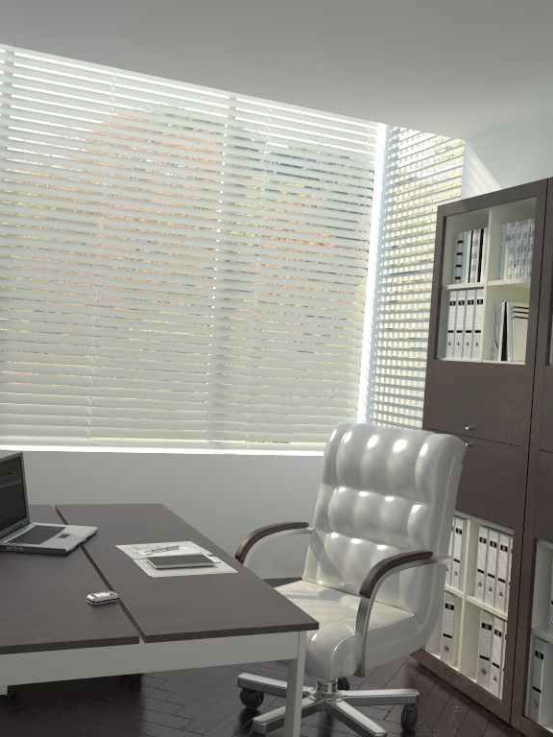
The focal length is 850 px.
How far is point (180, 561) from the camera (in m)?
2.87
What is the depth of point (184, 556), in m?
2.96
